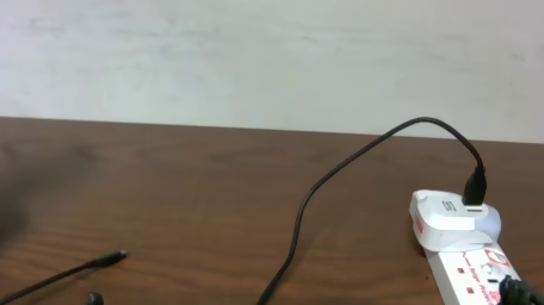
Question: In a per-half count of items, which half's total, right or left, does the small black plug located at x=474, y=192 not add to?
A) left
B) right
Answer: A)

Question: Does moving the small black plug located at x=474, y=192 to the image centre require increasing its x-coordinate?
A) yes
B) no
Answer: B)

